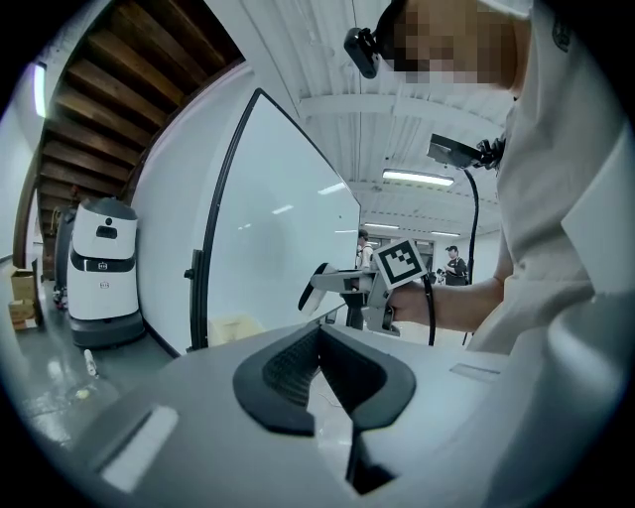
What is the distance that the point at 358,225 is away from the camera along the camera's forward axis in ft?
4.425

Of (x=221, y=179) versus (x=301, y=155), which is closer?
(x=221, y=179)

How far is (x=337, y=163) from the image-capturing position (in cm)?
249.1

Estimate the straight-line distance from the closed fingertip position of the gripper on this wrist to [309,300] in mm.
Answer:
185

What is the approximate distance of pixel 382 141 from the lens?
176.7 cm

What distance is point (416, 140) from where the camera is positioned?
1.568m

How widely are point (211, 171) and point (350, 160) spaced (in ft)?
7.533

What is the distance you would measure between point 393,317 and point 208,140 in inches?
51.61

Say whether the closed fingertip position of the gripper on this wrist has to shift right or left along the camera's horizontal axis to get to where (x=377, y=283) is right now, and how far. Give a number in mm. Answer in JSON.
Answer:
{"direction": "right", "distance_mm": 84}

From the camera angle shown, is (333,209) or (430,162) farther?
(430,162)

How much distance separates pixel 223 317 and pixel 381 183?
3.413m

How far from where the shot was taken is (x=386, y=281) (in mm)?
211

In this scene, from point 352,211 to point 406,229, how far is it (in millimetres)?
3966

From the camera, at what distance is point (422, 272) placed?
19.5cm

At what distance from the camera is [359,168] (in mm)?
2529

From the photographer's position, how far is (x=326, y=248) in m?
0.845

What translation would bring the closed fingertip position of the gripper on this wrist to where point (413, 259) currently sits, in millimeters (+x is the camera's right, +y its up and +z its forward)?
(135, 42, 93)

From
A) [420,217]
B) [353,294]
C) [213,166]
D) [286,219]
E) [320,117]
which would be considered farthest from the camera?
[420,217]

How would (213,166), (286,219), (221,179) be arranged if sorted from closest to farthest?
(221,179)
(286,219)
(213,166)

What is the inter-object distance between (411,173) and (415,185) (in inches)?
45.67

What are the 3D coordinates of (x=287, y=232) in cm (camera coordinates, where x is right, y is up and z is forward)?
(-11.5, 7.4, 55.9)

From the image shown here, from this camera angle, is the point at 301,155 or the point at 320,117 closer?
the point at 301,155

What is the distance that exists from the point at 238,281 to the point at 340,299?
0.844 metres

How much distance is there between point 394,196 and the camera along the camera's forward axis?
10.929 ft

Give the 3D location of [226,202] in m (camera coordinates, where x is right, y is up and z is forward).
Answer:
(-0.236, 0.128, 0.345)

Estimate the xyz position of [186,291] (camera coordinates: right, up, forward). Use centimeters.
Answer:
(-79.6, -23.8, 72.0)

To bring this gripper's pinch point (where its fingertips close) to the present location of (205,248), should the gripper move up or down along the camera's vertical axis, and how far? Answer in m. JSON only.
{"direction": "up", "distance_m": 0.062}
